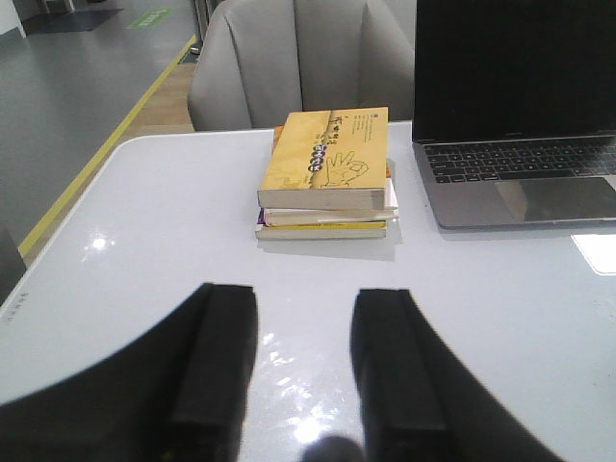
Input: Is the point at (585, 239) in front of the point at (348, 398), as seen from the camera?
Output: nope
Input: In this image, is the point at (8, 311) over 90 centimetres away from the camera?
Output: nope
Input: How far does the point at (8, 311) sit from the point at (260, 42)? Reply in plain English.
Output: 70.5 centimetres or so.
Input: What distance separates the point at (320, 145) from the camera? Reply in plain English.
Output: Close to 60.3 centimetres.
Input: Which one's further back, the point at (578, 424) or the point at (260, 42)? Reply in plain English.
Output: the point at (260, 42)
Input: Give me the range from the camera to the point at (477, 64). Reply in plain English.
Output: 65.5 centimetres.
Input: What's the distance between the point at (320, 145) and the point at (348, 398)? Reply in plain English.
Output: Just about 32.1 centimetres.
